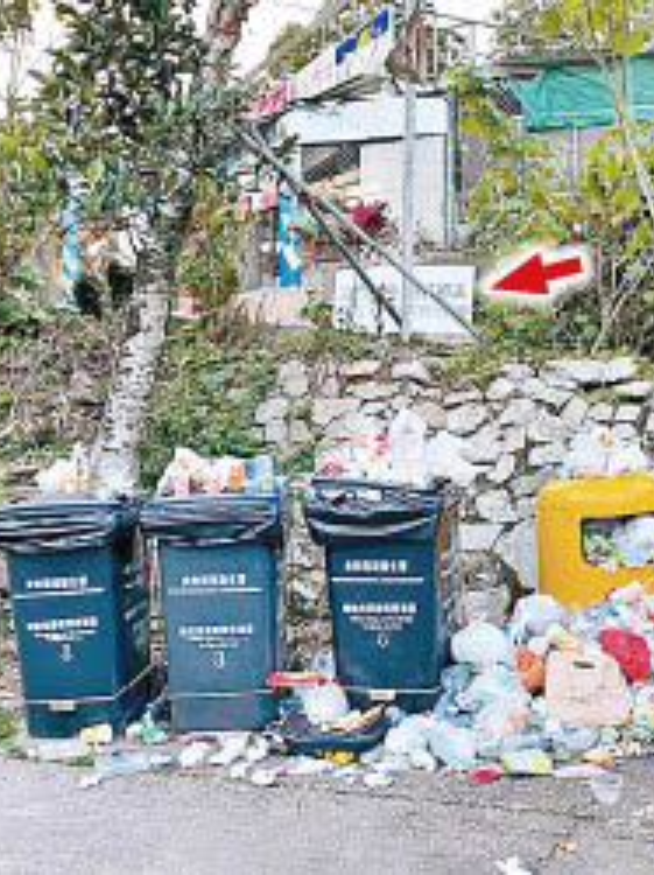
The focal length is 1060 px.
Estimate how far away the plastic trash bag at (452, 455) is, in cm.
457.0
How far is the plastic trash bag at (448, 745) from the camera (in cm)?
402.7
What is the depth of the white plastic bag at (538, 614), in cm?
466.8
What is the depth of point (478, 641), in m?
4.527
